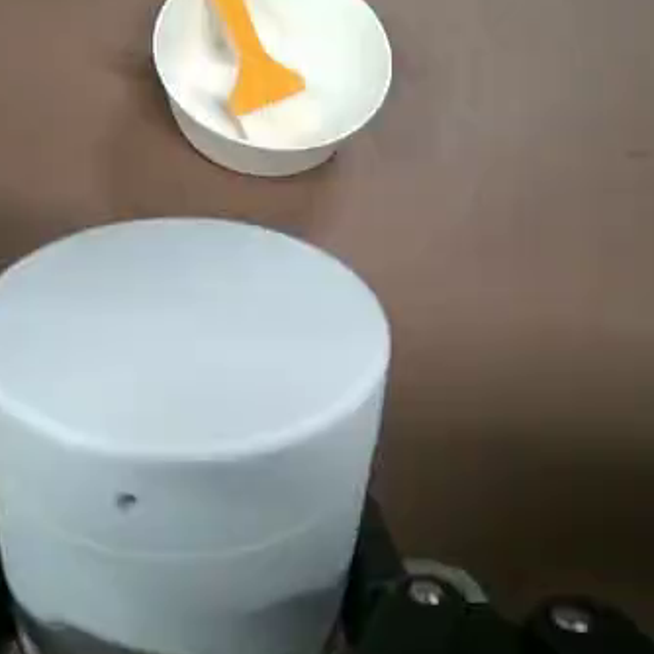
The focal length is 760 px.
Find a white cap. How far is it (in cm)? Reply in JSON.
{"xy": [177, 374], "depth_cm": 9.2}
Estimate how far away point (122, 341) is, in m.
0.097
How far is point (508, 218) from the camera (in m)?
0.402
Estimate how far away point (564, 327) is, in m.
0.379
